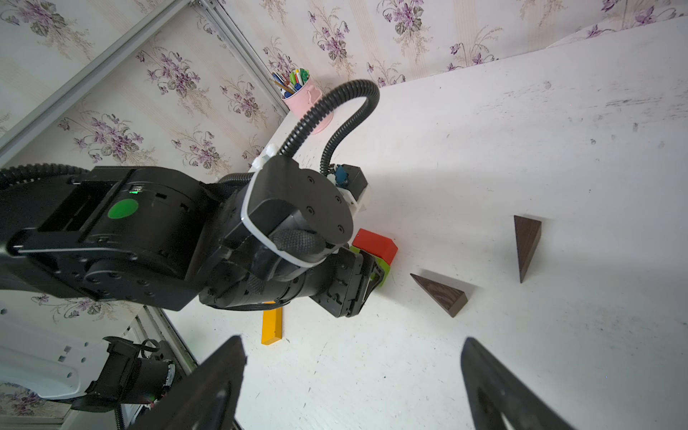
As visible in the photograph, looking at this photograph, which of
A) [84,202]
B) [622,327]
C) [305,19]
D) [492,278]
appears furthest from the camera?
[305,19]

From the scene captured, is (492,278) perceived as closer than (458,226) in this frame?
Yes

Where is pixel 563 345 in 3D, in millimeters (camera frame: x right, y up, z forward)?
(199, -113, 221)

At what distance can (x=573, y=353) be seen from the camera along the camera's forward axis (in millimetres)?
215

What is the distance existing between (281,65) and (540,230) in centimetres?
82.2

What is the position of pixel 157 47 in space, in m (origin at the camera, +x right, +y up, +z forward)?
(-0.492, 0.402, 0.626)

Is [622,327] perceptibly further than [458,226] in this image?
No

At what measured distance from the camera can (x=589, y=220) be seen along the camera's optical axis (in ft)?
0.852

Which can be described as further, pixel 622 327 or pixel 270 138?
pixel 270 138

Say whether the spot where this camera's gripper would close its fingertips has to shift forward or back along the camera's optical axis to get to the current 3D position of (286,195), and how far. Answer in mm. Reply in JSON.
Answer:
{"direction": "forward", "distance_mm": 41}

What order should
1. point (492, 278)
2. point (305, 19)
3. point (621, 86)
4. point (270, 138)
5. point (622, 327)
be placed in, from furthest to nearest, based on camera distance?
point (270, 138)
point (305, 19)
point (621, 86)
point (492, 278)
point (622, 327)

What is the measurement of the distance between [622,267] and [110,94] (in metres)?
0.947

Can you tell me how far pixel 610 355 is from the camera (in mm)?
204

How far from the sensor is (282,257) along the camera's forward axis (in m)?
0.146

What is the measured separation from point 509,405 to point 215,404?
9.1cm

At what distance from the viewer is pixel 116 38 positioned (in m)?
0.564

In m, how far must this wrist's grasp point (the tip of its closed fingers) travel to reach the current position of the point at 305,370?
0.289

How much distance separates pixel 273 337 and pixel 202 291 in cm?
24.4

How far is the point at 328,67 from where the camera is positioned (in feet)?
2.341

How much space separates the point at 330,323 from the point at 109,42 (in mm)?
767

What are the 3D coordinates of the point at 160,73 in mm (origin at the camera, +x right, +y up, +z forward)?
(-492, 346, 637)

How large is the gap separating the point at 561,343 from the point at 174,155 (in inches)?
34.34

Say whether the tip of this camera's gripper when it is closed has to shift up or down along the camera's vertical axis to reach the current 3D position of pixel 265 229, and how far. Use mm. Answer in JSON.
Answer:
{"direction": "up", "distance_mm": 42}

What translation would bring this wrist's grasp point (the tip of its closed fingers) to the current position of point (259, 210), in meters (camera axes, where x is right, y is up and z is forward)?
(-0.048, 0.052, 0.038)

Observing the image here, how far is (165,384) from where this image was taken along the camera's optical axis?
429 millimetres

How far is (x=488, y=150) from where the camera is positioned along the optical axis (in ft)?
1.217

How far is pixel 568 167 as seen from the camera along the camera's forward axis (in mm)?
299
